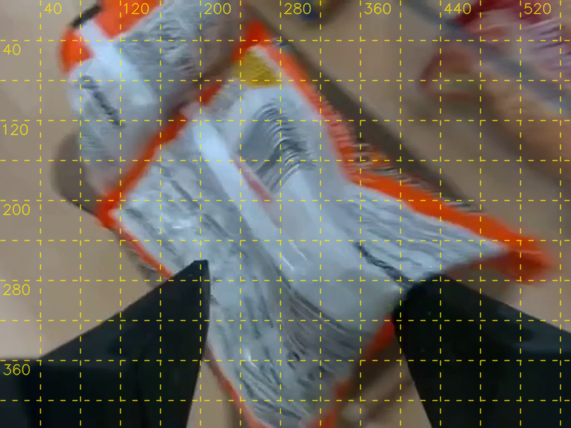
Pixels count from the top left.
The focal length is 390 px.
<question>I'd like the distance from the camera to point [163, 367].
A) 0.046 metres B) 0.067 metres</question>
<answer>B</answer>
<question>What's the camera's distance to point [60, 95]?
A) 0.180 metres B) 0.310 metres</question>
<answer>B</answer>
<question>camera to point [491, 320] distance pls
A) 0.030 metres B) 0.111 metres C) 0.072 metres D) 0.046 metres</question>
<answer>C</answer>
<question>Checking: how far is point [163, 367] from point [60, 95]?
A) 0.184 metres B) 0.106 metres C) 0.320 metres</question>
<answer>C</answer>
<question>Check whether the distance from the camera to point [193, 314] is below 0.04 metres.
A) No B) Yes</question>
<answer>A</answer>
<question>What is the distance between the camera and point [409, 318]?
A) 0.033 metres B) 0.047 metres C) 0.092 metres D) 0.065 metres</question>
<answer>C</answer>
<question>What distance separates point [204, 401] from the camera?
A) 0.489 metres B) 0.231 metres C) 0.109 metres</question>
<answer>B</answer>
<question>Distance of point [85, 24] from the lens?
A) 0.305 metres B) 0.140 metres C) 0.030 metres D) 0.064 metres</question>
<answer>B</answer>
